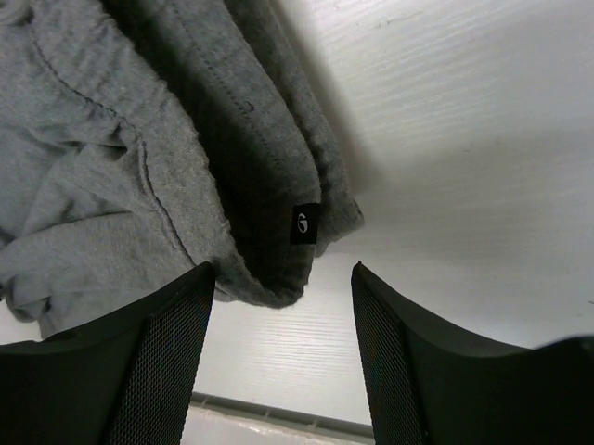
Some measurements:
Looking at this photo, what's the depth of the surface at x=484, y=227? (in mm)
160 millimeters.
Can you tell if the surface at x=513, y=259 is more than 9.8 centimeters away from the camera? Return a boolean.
True
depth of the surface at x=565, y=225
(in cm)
14.7 centimeters.
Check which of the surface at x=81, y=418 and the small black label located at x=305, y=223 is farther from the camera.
The small black label located at x=305, y=223.
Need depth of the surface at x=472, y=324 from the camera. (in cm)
19.6 centimeters.
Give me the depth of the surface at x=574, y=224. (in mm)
145 millimeters.
